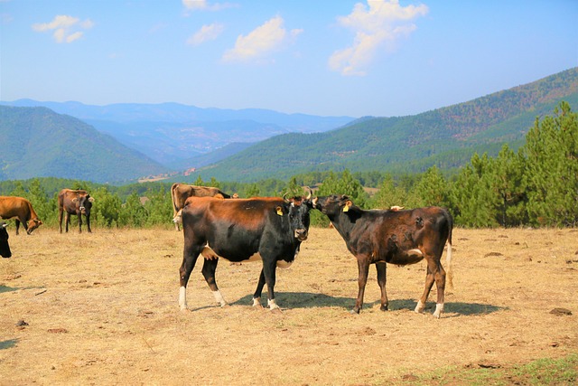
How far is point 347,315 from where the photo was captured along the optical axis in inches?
469

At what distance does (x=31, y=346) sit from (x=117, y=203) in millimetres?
35924

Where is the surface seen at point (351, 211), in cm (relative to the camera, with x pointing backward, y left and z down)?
(-1280, -133, 38)

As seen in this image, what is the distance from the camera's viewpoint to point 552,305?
1224 cm

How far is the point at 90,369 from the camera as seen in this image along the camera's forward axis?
898cm

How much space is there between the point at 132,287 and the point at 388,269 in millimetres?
7163

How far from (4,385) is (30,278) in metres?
8.77

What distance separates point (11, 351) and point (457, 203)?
32838mm

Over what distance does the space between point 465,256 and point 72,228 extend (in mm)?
20044

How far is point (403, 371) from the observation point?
8484mm

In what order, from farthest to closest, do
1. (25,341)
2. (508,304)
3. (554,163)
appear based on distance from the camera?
(554,163), (508,304), (25,341)

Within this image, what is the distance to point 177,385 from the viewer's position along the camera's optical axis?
823 cm

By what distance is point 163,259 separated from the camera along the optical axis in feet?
64.2

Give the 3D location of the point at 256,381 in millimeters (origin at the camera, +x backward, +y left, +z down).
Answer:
(-8312, 442, 2587)

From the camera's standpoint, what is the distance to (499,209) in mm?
35375

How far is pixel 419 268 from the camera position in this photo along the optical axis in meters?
17.8

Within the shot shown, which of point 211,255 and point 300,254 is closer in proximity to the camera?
point 211,255

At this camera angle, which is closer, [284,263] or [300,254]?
[284,263]

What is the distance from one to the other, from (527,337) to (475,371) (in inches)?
81.2

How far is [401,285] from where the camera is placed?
49.9 ft

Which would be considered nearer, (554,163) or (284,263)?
(284,263)

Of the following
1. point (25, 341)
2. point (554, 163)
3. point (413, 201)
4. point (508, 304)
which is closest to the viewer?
point (25, 341)

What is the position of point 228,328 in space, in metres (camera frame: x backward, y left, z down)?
(-11.18, 1.13, 2.51)
